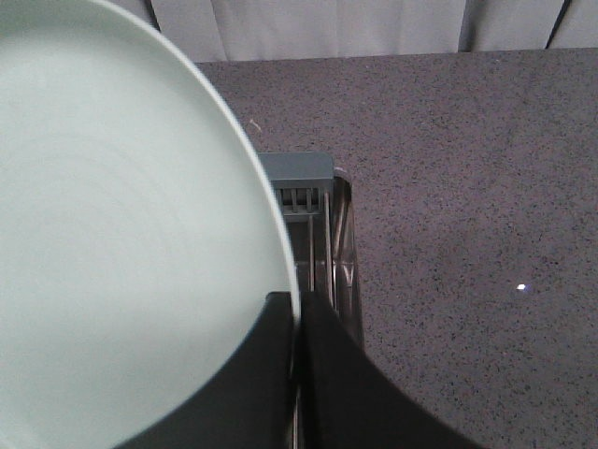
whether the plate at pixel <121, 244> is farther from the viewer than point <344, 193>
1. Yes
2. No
2
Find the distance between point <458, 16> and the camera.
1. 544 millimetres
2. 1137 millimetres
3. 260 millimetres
1
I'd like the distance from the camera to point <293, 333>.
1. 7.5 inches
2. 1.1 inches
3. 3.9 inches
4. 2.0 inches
3
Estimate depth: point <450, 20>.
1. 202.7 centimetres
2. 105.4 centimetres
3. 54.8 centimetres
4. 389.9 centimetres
3
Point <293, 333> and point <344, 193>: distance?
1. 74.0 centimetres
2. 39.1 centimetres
2
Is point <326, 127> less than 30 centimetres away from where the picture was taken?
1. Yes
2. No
2
